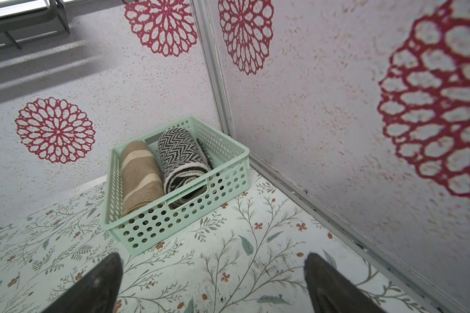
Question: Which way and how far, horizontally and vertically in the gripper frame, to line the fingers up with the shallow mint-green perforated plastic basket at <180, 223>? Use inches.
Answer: left 2.4 inches and down 5.9 inches

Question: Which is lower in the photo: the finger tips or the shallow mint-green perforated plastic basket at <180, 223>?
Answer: the finger tips

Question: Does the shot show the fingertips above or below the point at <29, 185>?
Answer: below

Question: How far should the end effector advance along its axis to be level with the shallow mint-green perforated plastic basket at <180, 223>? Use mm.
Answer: 178 millimetres

